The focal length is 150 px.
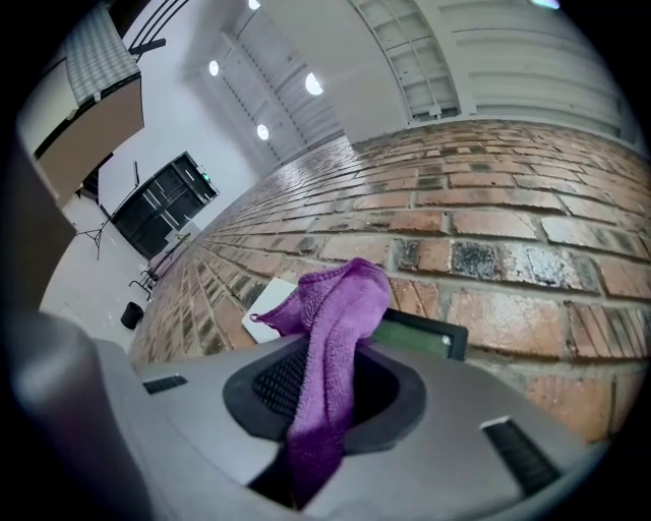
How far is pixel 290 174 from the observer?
1.251m

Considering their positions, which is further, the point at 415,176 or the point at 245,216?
the point at 245,216

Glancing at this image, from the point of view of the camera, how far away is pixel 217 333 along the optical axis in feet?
0.755

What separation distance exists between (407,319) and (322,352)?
0.232 ft

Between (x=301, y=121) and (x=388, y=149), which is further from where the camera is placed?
(x=301, y=121)

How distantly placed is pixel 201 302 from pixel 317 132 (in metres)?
4.900

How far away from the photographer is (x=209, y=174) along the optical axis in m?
3.983

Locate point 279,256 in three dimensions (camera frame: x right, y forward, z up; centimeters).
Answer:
(-9.6, 30.3, 0.3)

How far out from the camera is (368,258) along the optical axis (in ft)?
0.616

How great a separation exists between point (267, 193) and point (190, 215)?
489.9 cm

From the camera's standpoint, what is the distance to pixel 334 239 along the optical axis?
252mm

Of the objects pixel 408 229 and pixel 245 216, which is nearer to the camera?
pixel 408 229

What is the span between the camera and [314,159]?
1233 millimetres

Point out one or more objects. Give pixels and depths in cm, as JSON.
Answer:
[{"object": "white plate", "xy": [262, 299], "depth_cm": 21.9}, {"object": "control panel", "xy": [419, 336], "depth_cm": 9.5}, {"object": "cloth", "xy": [331, 316], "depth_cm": 9.5}]

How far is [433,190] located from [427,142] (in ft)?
1.152

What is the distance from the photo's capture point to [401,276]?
0.150 m

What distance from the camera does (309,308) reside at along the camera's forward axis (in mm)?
100

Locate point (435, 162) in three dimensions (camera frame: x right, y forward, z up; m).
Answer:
(0.251, 0.276, 0.221)
